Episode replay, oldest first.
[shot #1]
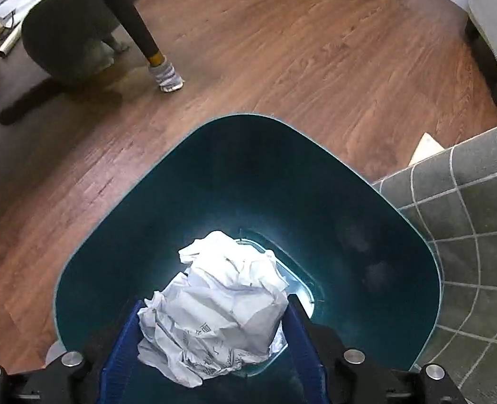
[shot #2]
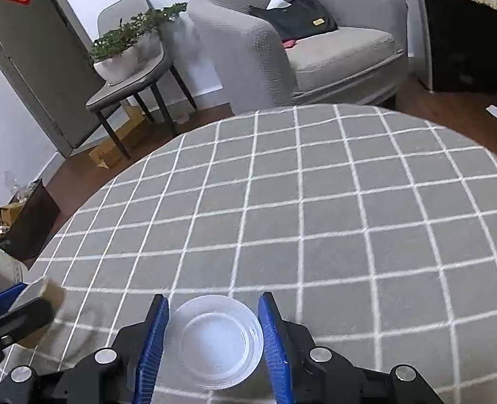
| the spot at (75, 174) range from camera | 69.7 inches |
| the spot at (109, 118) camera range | 93.2 inches |
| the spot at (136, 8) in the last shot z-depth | 46.5 inches |
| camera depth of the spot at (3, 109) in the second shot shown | 59.6 inches |
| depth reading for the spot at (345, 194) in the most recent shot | 7.5 inches |
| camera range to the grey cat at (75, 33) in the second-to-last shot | 18.9 inches |
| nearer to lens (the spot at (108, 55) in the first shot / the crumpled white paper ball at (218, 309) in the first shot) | The crumpled white paper ball at (218, 309) in the first shot |
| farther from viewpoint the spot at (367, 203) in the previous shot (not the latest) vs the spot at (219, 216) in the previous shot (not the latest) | The spot at (219, 216) in the previous shot (not the latest) |
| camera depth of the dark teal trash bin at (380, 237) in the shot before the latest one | 8.6 inches |
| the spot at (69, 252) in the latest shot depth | 9.6 inches |
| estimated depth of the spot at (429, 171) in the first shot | 6.8 inches |
